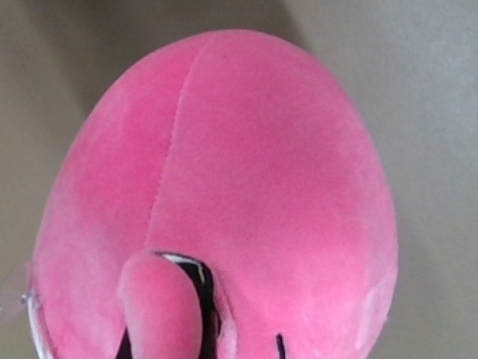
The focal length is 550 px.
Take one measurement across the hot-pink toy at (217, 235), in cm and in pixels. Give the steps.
Physical size ≈ 14.2 cm
Edges: (35, 335), (375, 150)
Apparent size = √((375 - 35)² + (335 - 150)²) = 387 px
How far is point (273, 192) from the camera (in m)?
0.181
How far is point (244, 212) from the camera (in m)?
0.176
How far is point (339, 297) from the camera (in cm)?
18.4
